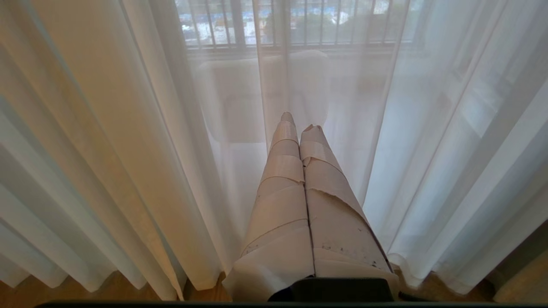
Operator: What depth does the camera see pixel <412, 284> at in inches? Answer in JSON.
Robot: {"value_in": 42.8}
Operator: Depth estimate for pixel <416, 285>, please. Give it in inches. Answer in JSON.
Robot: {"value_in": 42.7}
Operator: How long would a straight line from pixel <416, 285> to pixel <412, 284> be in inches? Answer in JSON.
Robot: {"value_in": 0.6}
